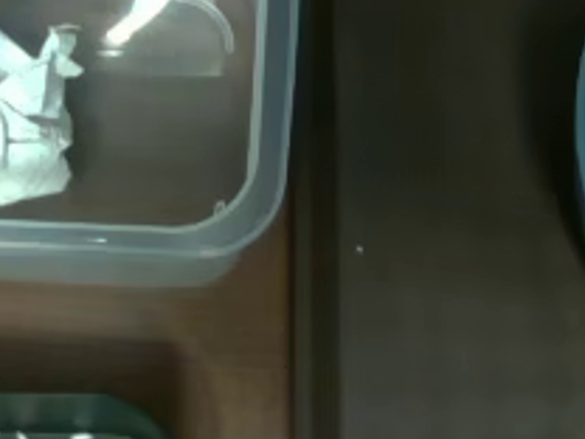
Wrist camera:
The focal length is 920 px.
Prompt: Compute the depth of point (561, 49) in camera coordinates. Report lengths in cm. Roughly is fine. Answer in JSON.
Response: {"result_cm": 32}

Prompt: Compute the depth of point (361, 170) in camera coordinates. Report lengths in cm. Roughly is fine. Answer in JSON.
Response: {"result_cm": 31}

Prompt: Compute the depth of point (156, 1) in camera coordinates. Report lengths in cm. Roughly is fine. Answer in JSON.
Response: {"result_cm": 32}

Prompt: Compute the depth of point (544, 251) in camera coordinates. Report lengths in cm. Roughly is fine. Answer in JSON.
Response: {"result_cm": 30}

Prompt: Compute the depth of point (344, 313) in camera coordinates. Report lengths in cm. Roughly is fine. Answer in JSON.
Response: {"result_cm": 30}

